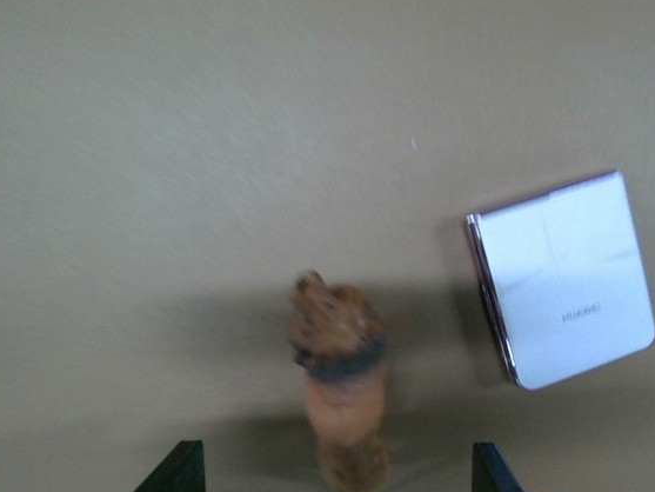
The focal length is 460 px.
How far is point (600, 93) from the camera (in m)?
0.216
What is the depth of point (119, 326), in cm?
20.3
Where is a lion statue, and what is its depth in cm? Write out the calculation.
Pixel: (339, 392)
Endpoints: (306, 401), (386, 382)
Size in the image = sqrt((386 - 306)**2 + (401 - 382)**2) = 82 px
Real size ~ 3.2 cm
Distance from the camera = focal length * real size / size in the image = 460 * 3.2 / 82 = 18.0 cm
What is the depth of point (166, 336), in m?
0.206
